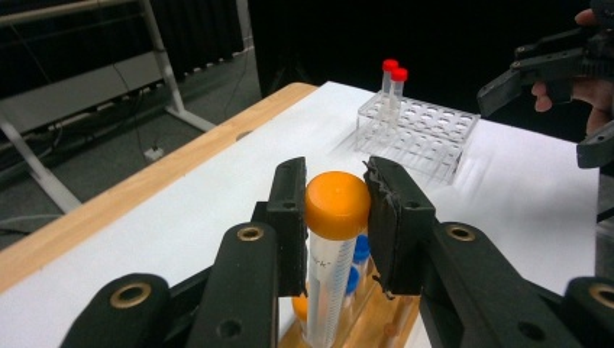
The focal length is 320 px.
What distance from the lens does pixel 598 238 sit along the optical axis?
1115 millimetres

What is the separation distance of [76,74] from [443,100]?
5.475 feet

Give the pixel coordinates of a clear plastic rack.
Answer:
(422, 134)

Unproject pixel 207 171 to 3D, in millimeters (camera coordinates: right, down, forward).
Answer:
(-152, -4, 482)

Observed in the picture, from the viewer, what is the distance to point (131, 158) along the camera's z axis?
5.218ft

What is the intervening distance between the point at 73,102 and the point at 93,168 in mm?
326

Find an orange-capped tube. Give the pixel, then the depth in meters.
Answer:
(333,239), 0.092 meters

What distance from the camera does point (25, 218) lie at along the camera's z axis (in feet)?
4.217

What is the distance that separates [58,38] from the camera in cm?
149.3

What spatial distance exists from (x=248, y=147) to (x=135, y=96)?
77.36 inches

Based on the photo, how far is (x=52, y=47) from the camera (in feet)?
4.895

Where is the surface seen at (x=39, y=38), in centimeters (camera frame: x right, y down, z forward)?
(-123.1, -62.7, 143.9)

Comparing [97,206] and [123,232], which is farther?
[97,206]

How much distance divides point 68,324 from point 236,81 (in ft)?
7.112

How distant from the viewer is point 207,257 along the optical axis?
1.180ft

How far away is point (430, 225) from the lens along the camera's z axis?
2.86 inches

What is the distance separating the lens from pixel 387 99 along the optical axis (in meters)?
0.477

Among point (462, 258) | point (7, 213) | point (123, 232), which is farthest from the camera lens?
point (7, 213)

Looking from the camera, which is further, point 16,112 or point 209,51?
point 209,51
